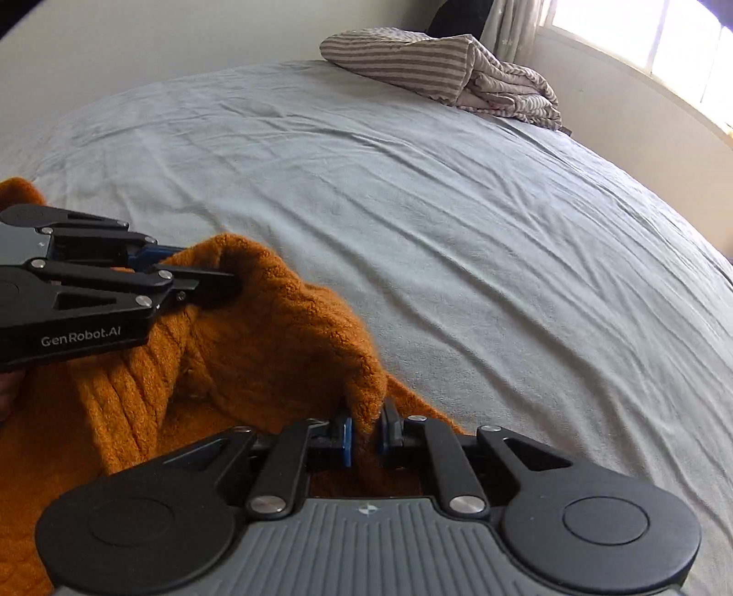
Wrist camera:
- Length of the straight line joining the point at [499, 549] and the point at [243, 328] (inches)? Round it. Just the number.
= 5
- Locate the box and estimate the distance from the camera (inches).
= no box in this image
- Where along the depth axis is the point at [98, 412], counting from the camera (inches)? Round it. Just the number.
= 3
